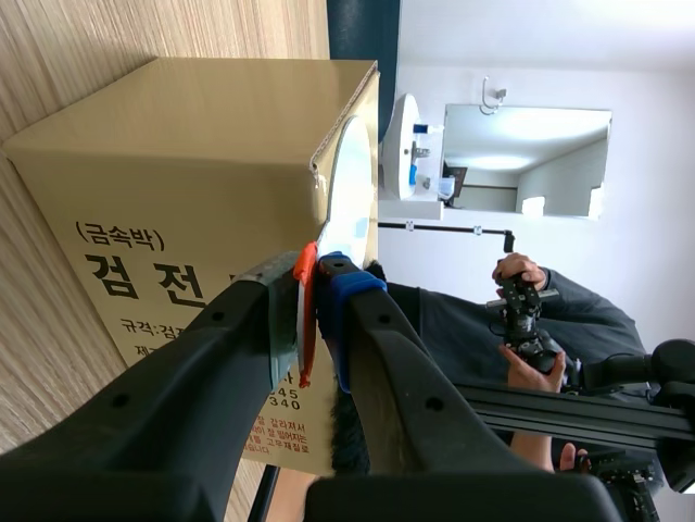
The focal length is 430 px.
Operator: I'd like the distance from the camera to the spot at pixel (188, 159). Answer in cm. Digits only.
Robot: 11
Operator: Compare the depth of the spot at pixel (651, 297) and the spot at pixel (32, 260). Which is farther?
Robot: spot at pixel (651, 297)
Operator: Estimate depth: the spot at pixel (667, 195). Answer in cm. Digits only.
Robot: 233
Operator: Depth of the spot at pixel (652, 212) from the viewer? Answer in cm. Digits only.
Robot: 236
Operator: Distance of the spot at pixel (480, 127) from the lens? Answer in cm. Digits only.
Robot: 259
